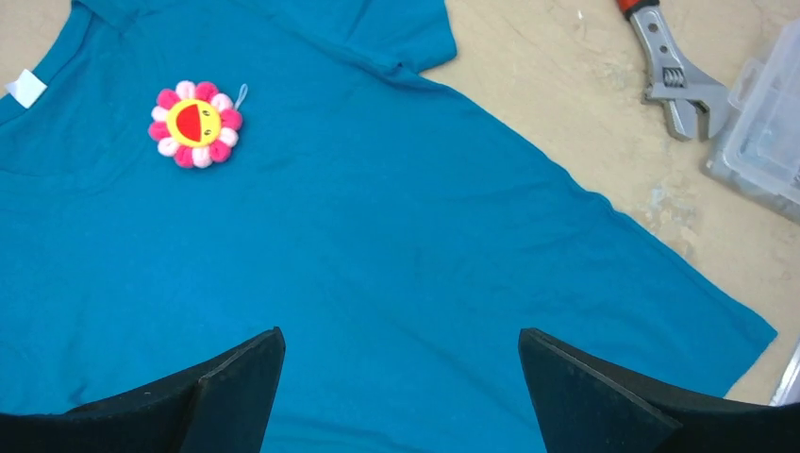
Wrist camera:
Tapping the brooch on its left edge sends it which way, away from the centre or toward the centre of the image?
toward the centre
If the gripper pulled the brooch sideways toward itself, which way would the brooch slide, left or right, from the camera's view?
right
